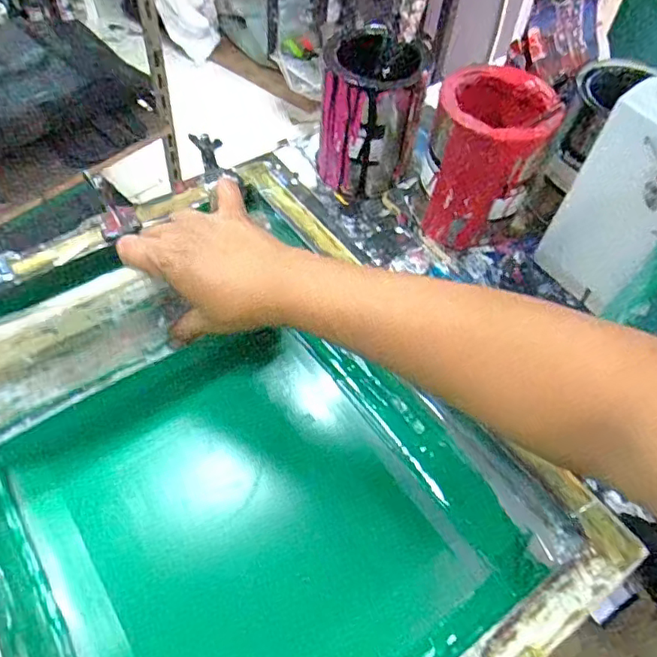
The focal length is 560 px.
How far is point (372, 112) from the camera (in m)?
0.557
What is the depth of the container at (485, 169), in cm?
56.2
